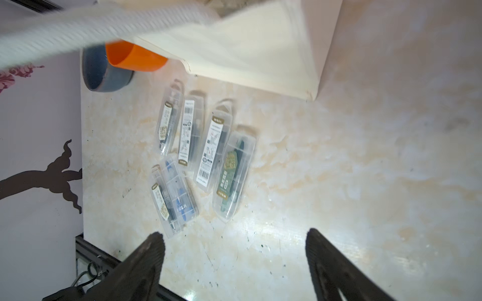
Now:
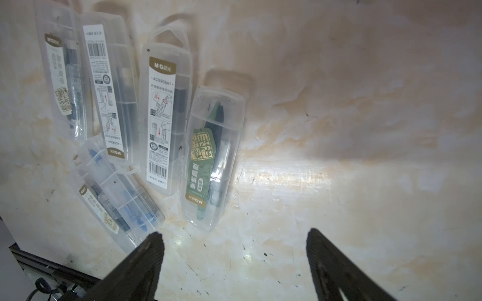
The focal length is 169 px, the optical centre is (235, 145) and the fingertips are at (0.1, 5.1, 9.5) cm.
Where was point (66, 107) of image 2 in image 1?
[163, 136]
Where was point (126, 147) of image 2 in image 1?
[189, 159]
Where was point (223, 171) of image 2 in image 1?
[240, 177]
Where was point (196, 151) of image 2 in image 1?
[227, 164]
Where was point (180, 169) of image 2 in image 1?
[216, 174]
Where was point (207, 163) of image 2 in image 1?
[232, 171]
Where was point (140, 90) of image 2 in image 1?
[204, 130]
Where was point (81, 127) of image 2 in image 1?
[166, 147]
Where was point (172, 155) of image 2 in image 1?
[213, 166]
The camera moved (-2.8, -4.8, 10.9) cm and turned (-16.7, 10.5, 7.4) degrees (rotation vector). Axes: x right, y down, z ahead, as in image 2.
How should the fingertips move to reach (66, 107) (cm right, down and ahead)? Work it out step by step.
Match in image 1: (163, 136)
Lens distortion: small
Corrected for the turn = (163, 136) rotated by (16.7, -10.5, -7.4) degrees = (113, 94)
Parallax in x = 113 - 66 = 47 px
Pixels from centre = 113 - 235 = -122 px
Depth = (focal length · move right - pixels from centre · move ahead) / parallax = (169 · (-2.8) - (-122) · 10.9) / 47 = (-473.2 - (-1329.8)) / 47 = 856.6 / 47 = 18.2 cm
Right of the camera ≈ -18.2 cm
Down from the camera ≈ -3.8 cm
From the fingertips = (right, down, depth) - fingertips = (-18.2, -3.8, 18.2) - (0.1, 5.1, 9.5) = (-18.3, -8.9, 8.7) cm
Between the fingers? no
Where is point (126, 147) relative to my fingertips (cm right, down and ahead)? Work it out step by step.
Match in image 1: (189, 159)
Lens distortion: small
Corrected for the turn = (189, 159) rotated by (16.7, -10.5, -7.4) degrees = (152, 117)
Parallax in y = 117 - 147 = -30 px
Pixels from centre = 117 - 145 = -28 px
Depth = (focal length · move down - pixels from centre · move ahead) / parallax = (169 · (-4.8) - (-28) · 10.9) / (-30) = (-811.2 - (-305.2)) / (-30) = -506 / (-30) = 16.9 cm
Right of the camera = (x - centre x) · depth / focal length = (126 - 235) · 16.9 / 169 = -10.9 cm
Down from the camera = (y - centre y) · depth / focal length = (147 - 145) · 16.9 / 169 = 0.2 cm
From the fingertips = (right, down, depth) - fingertips = (-10.9, 0.2, 16.9) - (0.1, 5.1, 9.5) = (-11.0, -4.9, 7.4) cm
Between the fingers? no
